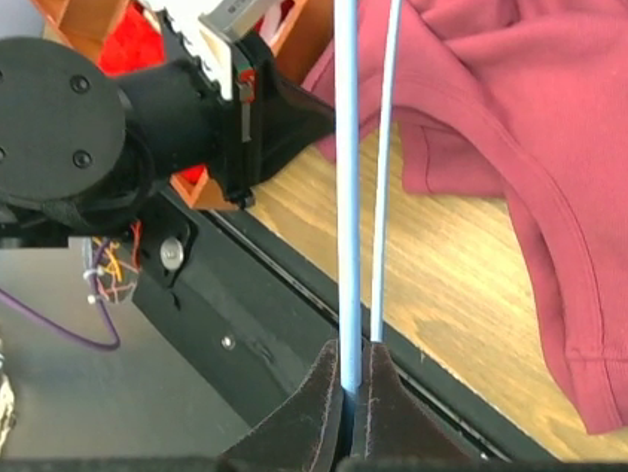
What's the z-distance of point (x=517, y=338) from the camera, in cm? 34.7cm
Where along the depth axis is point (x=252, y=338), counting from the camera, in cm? 49.3cm
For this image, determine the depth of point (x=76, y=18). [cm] 58.4cm
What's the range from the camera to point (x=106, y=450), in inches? 24.9in
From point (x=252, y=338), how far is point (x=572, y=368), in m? 0.276m
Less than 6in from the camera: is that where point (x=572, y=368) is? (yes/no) No
